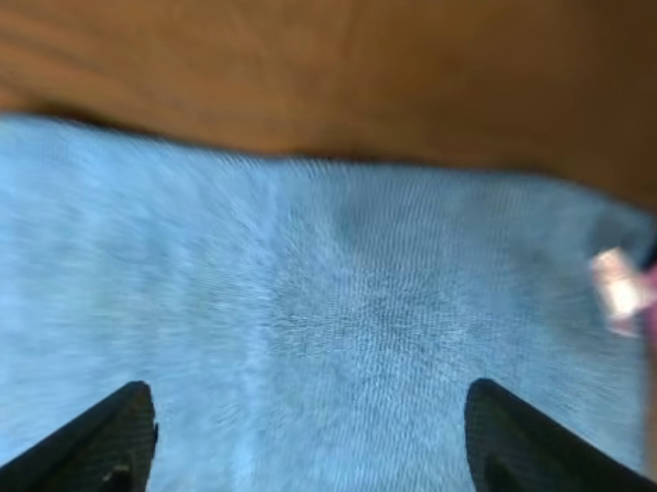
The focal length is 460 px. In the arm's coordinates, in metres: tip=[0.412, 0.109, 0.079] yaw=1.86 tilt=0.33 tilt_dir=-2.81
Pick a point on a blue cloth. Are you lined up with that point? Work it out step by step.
Blue cloth: pixel (309, 291)
Spot straight below the gripper: (307, 317)
Error right in the image ~ 0.001 m
Error up in the image ~ 0.010 m
Image right, in the arm's axes = (cos(yaw), sin(yaw)) = (cos(1.86), sin(1.86)) = (-0.285, 0.958)
Image up, in the arm's axes = (-sin(yaw), cos(yaw)) = (-0.958, -0.285)
Move = error right * image right + error up * image up = 0.001 * (-0.285, 0.958) + 0.010 * (-0.958, -0.285) = (-0.010, -0.002) m
Goal = tip + move = (0.412, 0.109) + (-0.010, -0.002) = (0.402, 0.107) m
Length of the move = sqrt((-0.010)**2 + (-0.002)**2) = 0.010 m
Lined up (within 0.02 m)? 0.010 < 0.02, so yes
